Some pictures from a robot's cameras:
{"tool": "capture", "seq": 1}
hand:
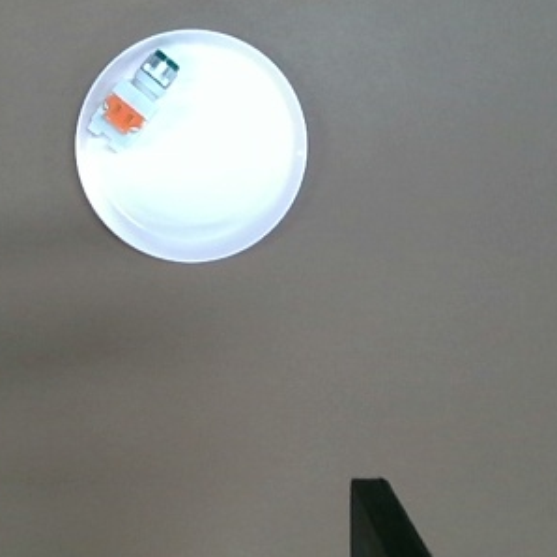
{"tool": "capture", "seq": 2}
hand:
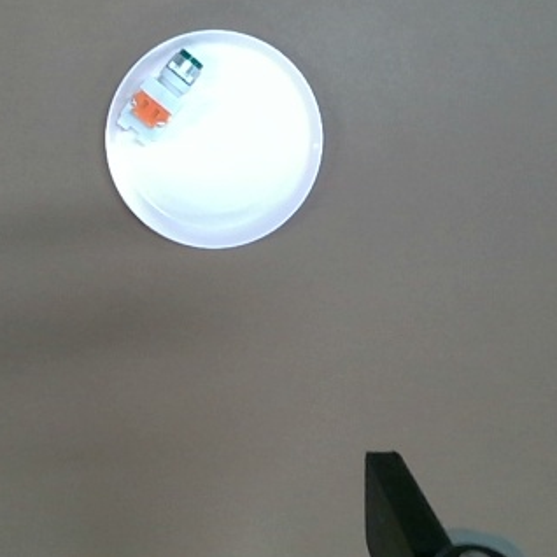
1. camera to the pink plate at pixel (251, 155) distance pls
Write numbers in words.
Fifty-nine centimetres.
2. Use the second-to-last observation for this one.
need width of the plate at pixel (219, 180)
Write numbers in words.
Nineteen centimetres.
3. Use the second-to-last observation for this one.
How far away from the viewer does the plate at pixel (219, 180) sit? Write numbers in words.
Fifty-nine centimetres.
